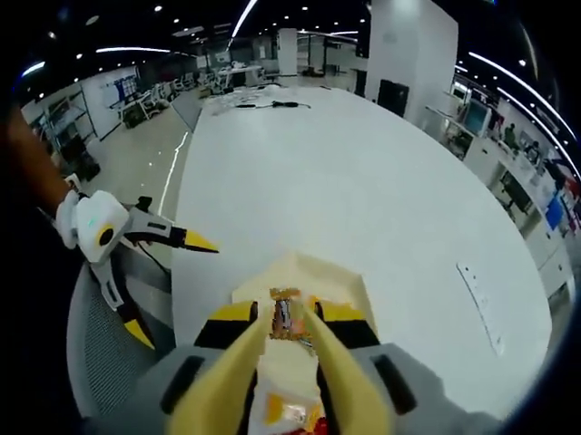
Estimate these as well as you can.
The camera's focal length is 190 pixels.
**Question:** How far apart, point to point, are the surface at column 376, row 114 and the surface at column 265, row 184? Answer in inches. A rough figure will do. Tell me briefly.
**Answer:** Approximately 35 inches.

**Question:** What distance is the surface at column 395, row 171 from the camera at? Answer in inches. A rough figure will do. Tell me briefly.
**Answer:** The camera is 20 inches from the surface at column 395, row 171.

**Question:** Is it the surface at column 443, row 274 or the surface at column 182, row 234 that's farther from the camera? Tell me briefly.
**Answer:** The more distant is the surface at column 443, row 274.

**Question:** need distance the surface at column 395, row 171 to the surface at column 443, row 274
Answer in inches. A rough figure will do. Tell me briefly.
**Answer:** My estimate is 14 inches.

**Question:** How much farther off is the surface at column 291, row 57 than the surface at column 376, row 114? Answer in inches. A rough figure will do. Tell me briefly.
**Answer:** 132 inches.

